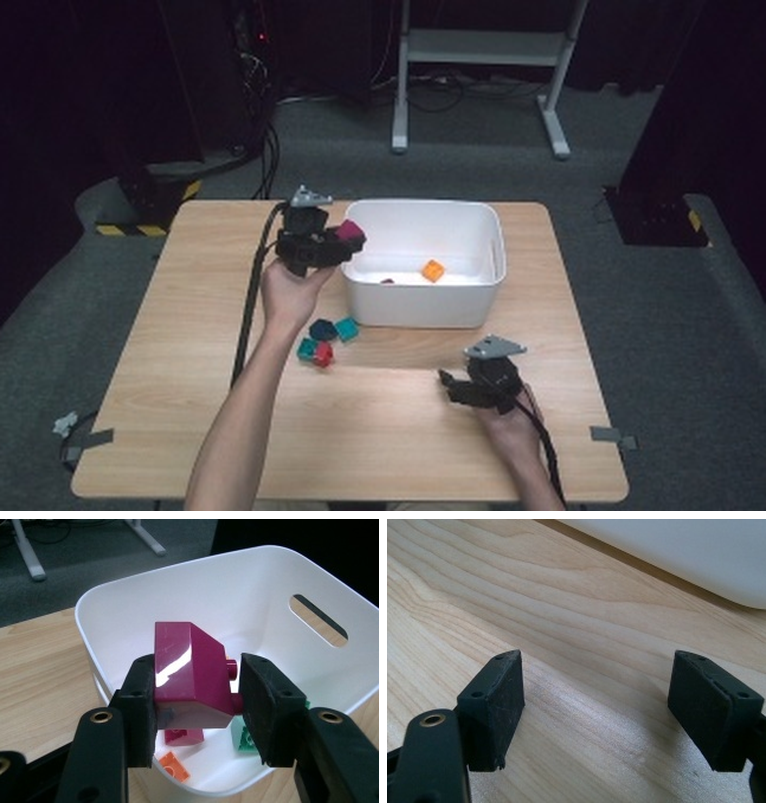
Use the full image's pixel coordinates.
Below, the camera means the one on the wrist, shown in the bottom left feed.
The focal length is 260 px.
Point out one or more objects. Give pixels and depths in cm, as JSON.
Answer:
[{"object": "glossy magenta sloped brick", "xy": [189, 674], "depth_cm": 9.0}]

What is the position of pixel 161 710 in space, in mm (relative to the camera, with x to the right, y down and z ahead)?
(-10, 18, 92)

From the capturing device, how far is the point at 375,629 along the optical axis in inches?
10.27

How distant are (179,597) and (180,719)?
19.6cm

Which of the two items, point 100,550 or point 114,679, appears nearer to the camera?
point 114,679

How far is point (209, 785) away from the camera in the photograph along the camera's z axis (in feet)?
0.866

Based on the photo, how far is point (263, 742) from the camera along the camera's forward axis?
82 millimetres

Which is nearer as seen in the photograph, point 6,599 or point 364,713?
point 364,713

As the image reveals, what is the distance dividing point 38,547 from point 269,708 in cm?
185.4

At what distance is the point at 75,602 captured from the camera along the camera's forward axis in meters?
1.290

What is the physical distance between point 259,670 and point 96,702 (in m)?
0.254

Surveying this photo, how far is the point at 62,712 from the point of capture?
0.935 ft

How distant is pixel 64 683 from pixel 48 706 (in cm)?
3.3

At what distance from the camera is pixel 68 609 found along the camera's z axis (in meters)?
0.378

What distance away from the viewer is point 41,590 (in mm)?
1294

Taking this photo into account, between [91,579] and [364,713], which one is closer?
[364,713]

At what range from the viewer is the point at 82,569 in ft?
4.774

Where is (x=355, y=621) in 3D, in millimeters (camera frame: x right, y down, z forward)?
(170, -41, 273)
